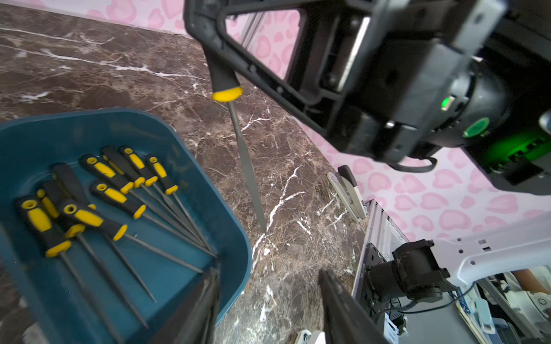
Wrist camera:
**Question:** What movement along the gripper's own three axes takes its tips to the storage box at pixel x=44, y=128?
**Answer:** left by 0.219 metres, then up by 0.039 metres, then forward by 0.123 metres

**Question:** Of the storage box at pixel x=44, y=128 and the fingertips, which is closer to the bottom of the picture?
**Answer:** the fingertips

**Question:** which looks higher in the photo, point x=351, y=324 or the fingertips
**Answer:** the fingertips

